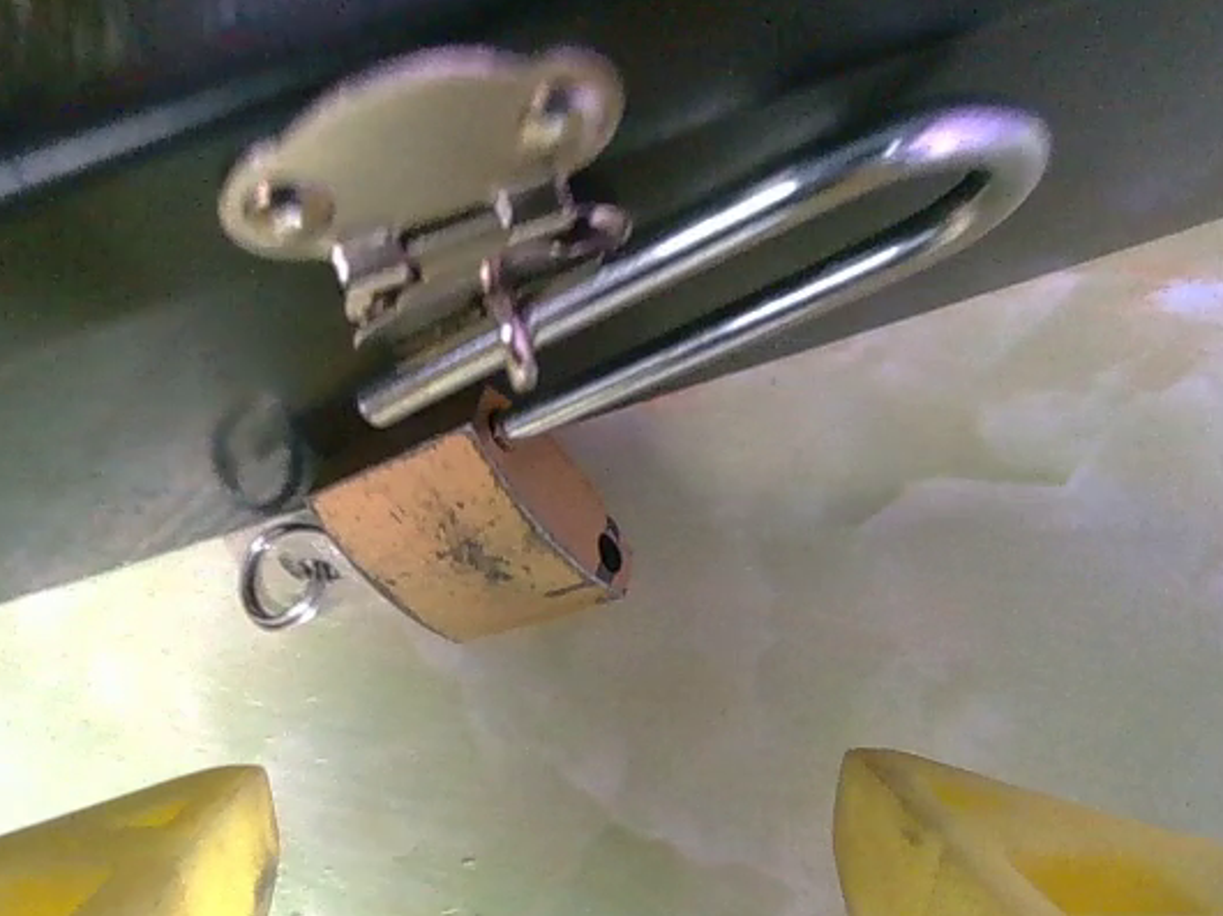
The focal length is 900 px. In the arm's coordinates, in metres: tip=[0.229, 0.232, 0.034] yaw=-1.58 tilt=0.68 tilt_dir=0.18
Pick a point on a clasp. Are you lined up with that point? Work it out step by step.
Clasp: at (428, 162)
Going straight down, the gripper lands at: (582, 776)
Offset right in the image ~ 0.002 m
Offset up in the image ~ 0.042 m
Image right, in the arm's axes = (cos(yaw), sin(yaw)) = (cos(-1.58), sin(-1.58)) = (-0.009, -1.000)
Image up, in the arm's axes = (-sin(yaw), cos(yaw)) = (1.000, -0.009)
Move = offset right * image right + offset up * image up = 0.002 * (-0.009, -1.000) + 0.042 * (1.000, -0.009) = (0.042, -0.002) m
Target = tip + move = (0.229, 0.232) + (0.042, -0.002) = (0.271, 0.230) m
Length of the move = sqrt(0.042**2 + (-0.002)**2) = 0.042 m
Lined up (within 0.02 m)? 0.042 >= 0.02, so no
